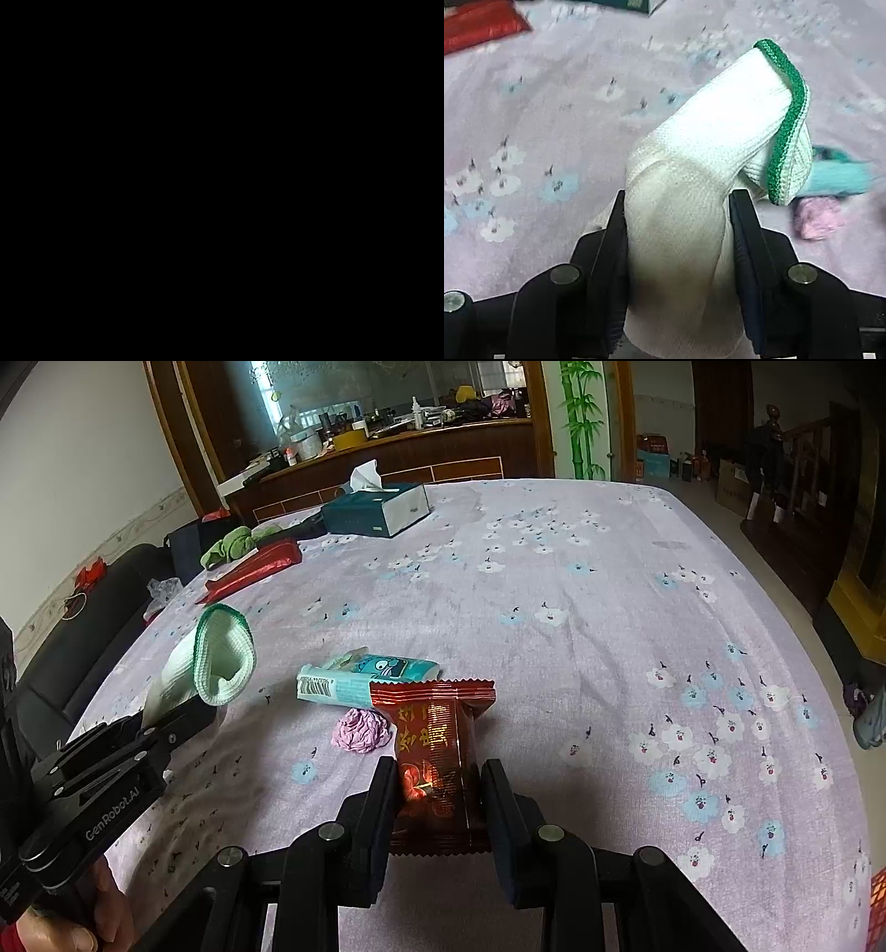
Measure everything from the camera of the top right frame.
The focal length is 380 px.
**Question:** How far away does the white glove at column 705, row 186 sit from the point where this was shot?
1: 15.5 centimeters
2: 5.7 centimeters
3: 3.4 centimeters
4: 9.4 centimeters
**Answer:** 4

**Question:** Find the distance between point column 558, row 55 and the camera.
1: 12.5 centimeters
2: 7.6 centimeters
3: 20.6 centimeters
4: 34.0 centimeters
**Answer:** 4

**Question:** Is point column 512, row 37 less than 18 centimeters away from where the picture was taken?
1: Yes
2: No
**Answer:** 2

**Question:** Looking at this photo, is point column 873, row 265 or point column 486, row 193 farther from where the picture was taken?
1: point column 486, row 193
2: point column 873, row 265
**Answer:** 1

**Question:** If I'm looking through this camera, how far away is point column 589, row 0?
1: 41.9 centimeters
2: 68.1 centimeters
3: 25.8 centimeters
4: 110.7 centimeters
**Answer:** 1

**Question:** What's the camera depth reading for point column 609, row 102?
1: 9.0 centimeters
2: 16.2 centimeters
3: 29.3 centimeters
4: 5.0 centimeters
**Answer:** 3

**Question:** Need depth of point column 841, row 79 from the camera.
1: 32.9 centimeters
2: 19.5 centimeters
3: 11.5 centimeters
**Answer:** 1

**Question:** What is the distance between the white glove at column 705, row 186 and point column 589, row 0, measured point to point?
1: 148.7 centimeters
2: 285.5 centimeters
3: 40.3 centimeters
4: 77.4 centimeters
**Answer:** 3

